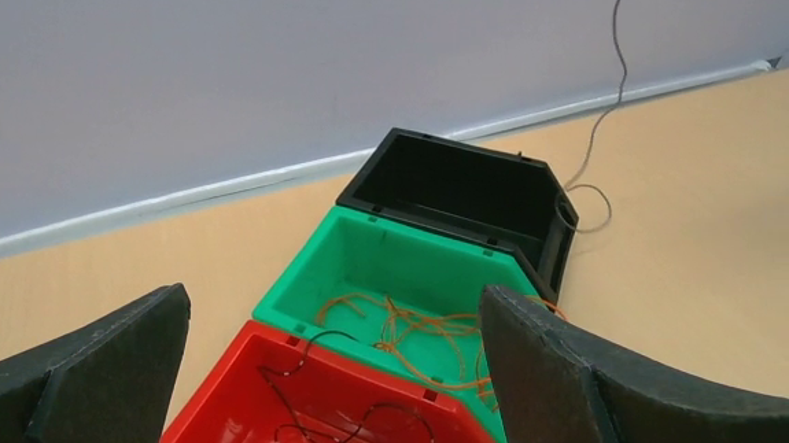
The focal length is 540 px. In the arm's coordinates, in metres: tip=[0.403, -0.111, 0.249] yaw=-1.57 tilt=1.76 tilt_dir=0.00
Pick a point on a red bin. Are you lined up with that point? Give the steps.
Red bin: at (229, 410)
Going straight down, the gripper lands: below the image
Error right in the image ≈ -0.075 m
Error up in the image ≈ 0.075 m
Image right, in the arm's axes = (cos(yaw), sin(yaw)) = (cos(-1.57), sin(-1.57)) = (0.001, -1.000)
Image up, in the arm's axes = (-sin(yaw), cos(yaw)) = (1.000, 0.001)
Move = error right * image right + error up * image up = -0.075 * (0.001, -1.000) + 0.075 * (1.000, 0.001) = (0.075, 0.075) m
New position = tip + move = (0.403, -0.111) + (0.075, 0.075) = (0.478, -0.036) m
Length of the move = sqrt(0.075^2 + 0.075^2) = 0.106 m
Lined up (within 0.02 m)? 0.106 >= 0.02, so no
